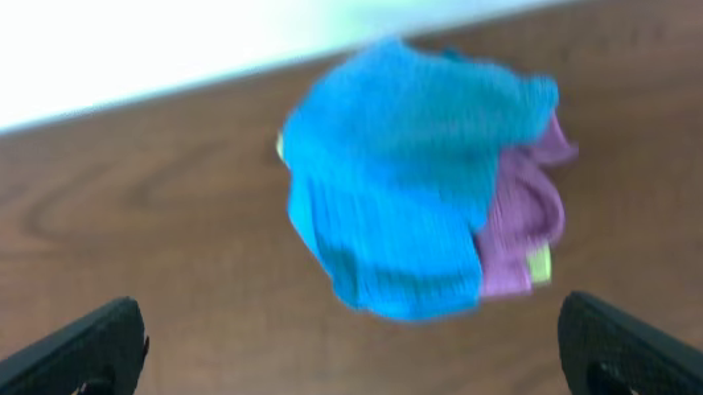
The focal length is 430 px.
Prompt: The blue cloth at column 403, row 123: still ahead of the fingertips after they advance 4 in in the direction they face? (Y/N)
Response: Y.

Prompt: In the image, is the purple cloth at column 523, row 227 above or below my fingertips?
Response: Above.

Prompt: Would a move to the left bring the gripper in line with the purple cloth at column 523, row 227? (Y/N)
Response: N.

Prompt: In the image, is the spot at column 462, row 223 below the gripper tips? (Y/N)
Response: N.

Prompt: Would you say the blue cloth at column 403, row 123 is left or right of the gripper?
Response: right

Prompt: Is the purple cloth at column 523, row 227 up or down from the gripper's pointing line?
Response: Down.

